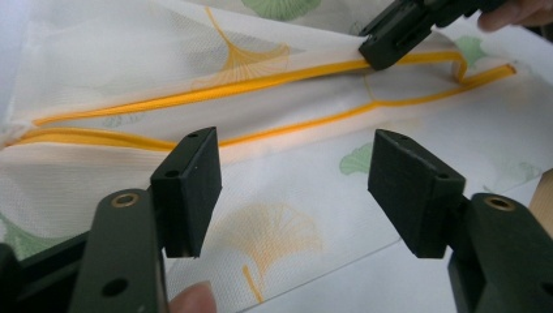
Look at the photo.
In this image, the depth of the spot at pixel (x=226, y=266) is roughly 125 millimetres.
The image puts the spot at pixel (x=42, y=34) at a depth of 178 millimetres.
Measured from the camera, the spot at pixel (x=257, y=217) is 140 millimetres away.
